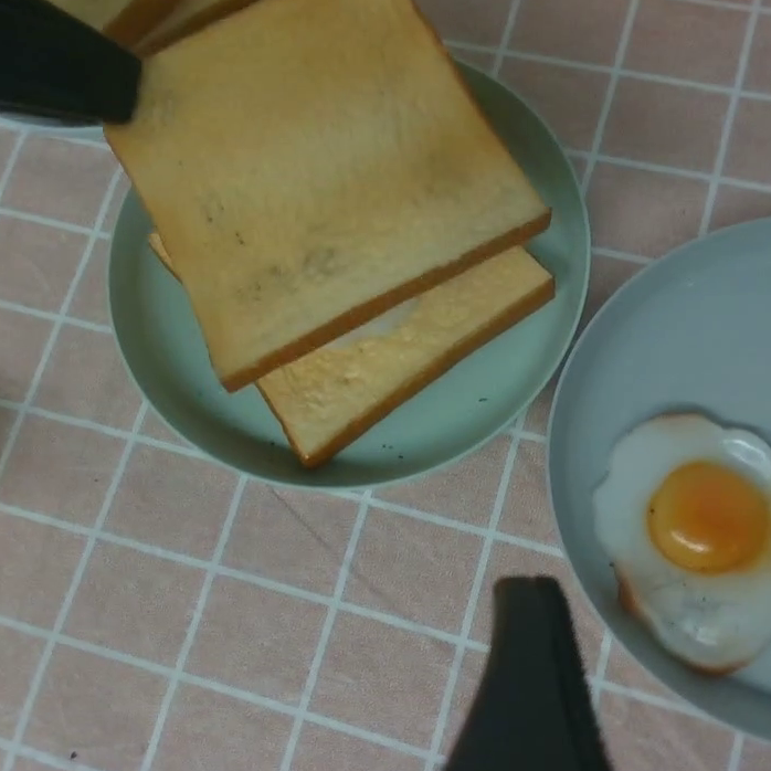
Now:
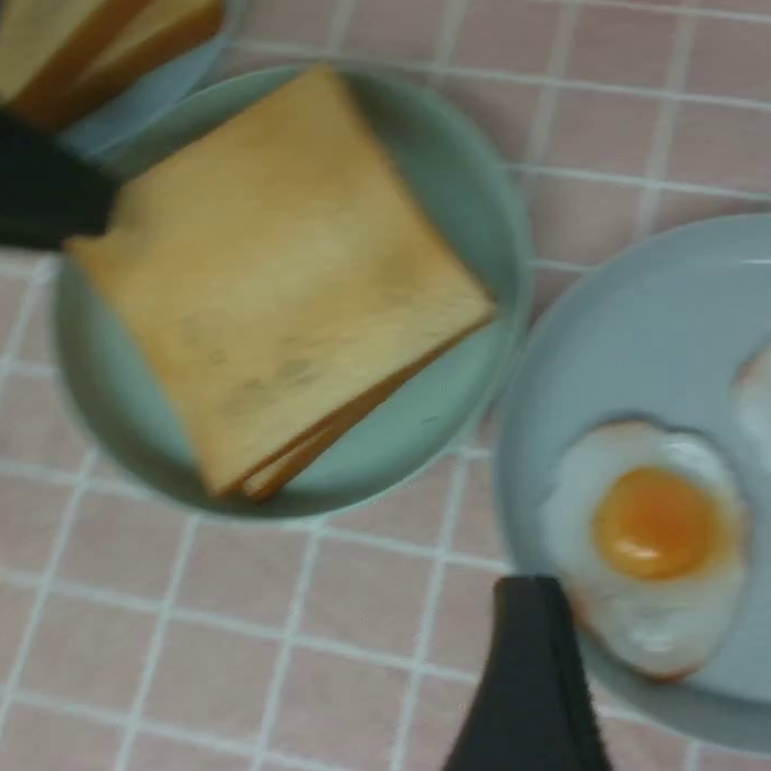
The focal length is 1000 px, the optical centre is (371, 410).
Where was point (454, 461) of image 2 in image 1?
[507, 442]
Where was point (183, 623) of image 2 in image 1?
[230, 582]
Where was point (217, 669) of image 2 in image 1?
[260, 632]
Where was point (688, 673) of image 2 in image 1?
[736, 668]
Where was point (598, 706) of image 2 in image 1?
[639, 696]
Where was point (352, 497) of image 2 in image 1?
[406, 470]
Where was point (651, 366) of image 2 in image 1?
[710, 359]
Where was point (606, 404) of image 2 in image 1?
[664, 395]
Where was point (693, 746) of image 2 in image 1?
[738, 740]
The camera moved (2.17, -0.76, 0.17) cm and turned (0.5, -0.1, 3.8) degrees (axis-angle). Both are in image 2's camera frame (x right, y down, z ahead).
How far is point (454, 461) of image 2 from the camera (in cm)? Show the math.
Same point in image 1: (507, 442)
Lens distortion: small
Corrected for the turn = (507, 442) rotated by (-0.5, 0.1, -3.8) degrees = (511, 442)
Disparity in x = 511 - 454 = 57 px
Pixels from centre = 511 - 371 = 140 px
Depth = (focal length * move right - pixels from centre * move ahead) / disparity = (1000 * 2.17 - 140 * 0.17) / 57 = (2170 - 23.8) / 57 = 2146.2 / 57 = 37.7 cm
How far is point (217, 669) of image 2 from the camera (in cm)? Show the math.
Same point in image 1: (260, 632)
Lens distortion: small
Corrected for the turn = (260, 632) rotated by (-0.5, 0.1, -3.8) degrees = (277, 648)
Disparity in x = 277 - 217 = 60 px
Pixels from centre = 277 - 371 = -94 px
Depth = (focal length * move right - pixels from centre * move ahead) / disparity = (1000 * 2.17 - (-94) * 0.17) / 60 = (2170 - (-15.98)) / 60 = 2185.98 / 60 = 36.4 cm
